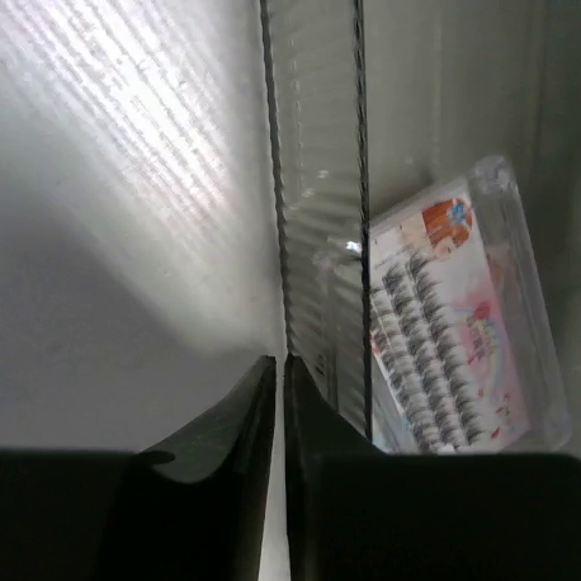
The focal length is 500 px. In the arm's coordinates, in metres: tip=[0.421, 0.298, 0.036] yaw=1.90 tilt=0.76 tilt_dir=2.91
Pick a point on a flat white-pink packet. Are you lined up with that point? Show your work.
Flat white-pink packet: pixel (453, 332)
Going straight down, the gripper lands at: (259, 350)
Gap right in the picture ≈ 0.059 m
Gap up in the picture ≈ 0.005 m
Picture right, in the arm's axes = (cos(yaw), sin(yaw)) = (cos(1.90), sin(1.90)) = (-0.323, 0.946)
Picture up, in the arm's axes = (-sin(yaw), cos(yaw)) = (-0.946, -0.323)
Move = gap right × picture right + gap up × picture up = 0.059 × (-0.323, 0.946) + 0.005 × (-0.946, -0.323) = (-0.024, 0.054) m
Target = tip + move = (0.421, 0.298) + (-0.024, 0.054) = (0.397, 0.352) m
Length of the move = √((-0.024)² + 0.054²) = 0.059 m
Lined up (within 0.02 m)? 0.059 ≥ 0.02, so no
